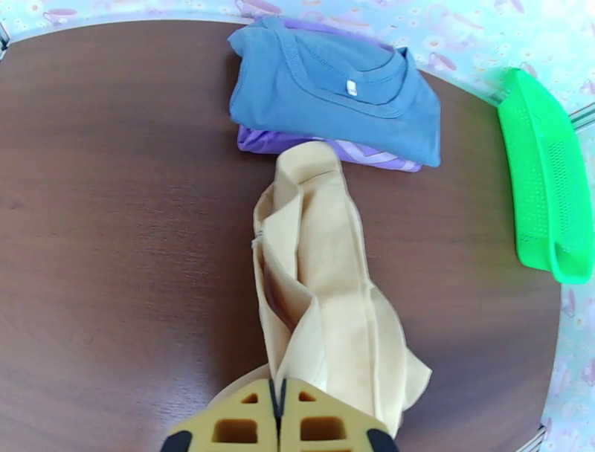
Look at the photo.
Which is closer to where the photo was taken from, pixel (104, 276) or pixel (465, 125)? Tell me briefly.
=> It looks like pixel (104, 276) is nearer.
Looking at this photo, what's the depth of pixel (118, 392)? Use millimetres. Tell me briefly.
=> 252 mm, roughly.
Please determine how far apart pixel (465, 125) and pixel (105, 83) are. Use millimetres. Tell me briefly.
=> I'd say 516 mm.
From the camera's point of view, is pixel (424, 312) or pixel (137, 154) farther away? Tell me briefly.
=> Pixel (424, 312) sits farther back.
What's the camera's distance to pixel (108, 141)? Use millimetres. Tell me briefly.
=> About 285 mm.
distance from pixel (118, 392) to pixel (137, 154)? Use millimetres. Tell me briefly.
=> They're about 247 mm apart.
